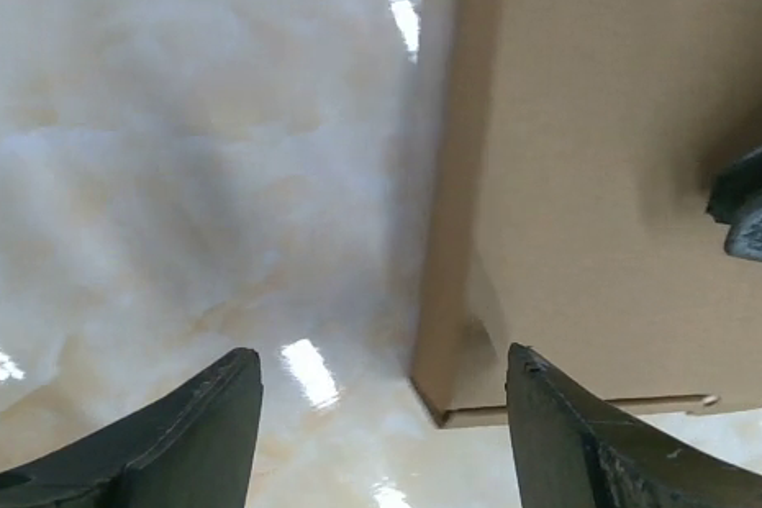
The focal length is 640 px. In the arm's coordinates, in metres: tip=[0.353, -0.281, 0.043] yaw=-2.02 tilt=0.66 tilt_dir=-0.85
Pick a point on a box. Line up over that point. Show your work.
Box: at (648, 30)
Spot straight below the gripper: (354, 328)
Gap right in the image: about 0.060 m
Gap up in the image: about 0.073 m
Image right, in the arm's axes = (cos(yaw), sin(yaw)) = (cos(-2.02), sin(-2.02)) = (-0.434, -0.901)
Image up, in the arm's axes = (-sin(yaw), cos(yaw)) = (0.901, -0.434)
Move = gap right * image right + gap up * image up = 0.060 * (-0.434, -0.901) + 0.073 * (0.901, -0.434) = (0.040, -0.086) m
New position = tip + move = (0.353, -0.281) + (0.040, -0.086) = (0.393, -0.367) m
Distance to move = sqrt(0.040^2 + (-0.086)^2) = 0.095 m
Lined up before the move (within 0.02 m)? 0.095 >= 0.02, so no
